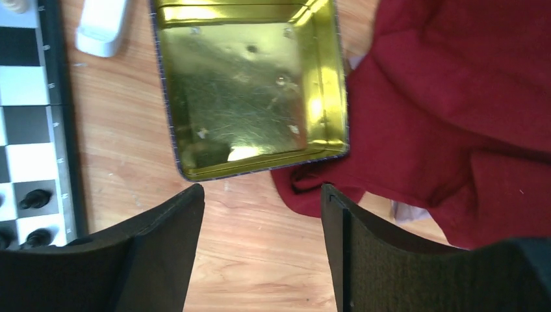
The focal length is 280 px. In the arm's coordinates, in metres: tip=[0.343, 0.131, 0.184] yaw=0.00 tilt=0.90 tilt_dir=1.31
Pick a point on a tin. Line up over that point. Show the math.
Tin: pixel (247, 97)
Where the gripper would land: (230, 174)
Gap right in the image ≈ 0.025 m
Gap up in the image ≈ 0.078 m
Image right, in the arm's axes = (cos(yaw), sin(yaw)) = (cos(0.00), sin(0.00)) = (1.000, 0.000)
Image up, in the arm's axes = (-sin(yaw), cos(yaw)) = (0.000, 1.000)
Move = gap right × image right + gap up × image up = 0.025 × (1.000, 0.000) + 0.078 × (0.000, 1.000) = (0.025, 0.078) m
Target = tip + move = (0.343, 0.131) + (0.025, 0.078) = (0.368, 0.209) m
Distance to move = √(0.025² + 0.078²) = 0.082 m
Lined up already (within 0.02 m)? 0.082 ≥ 0.02, so no
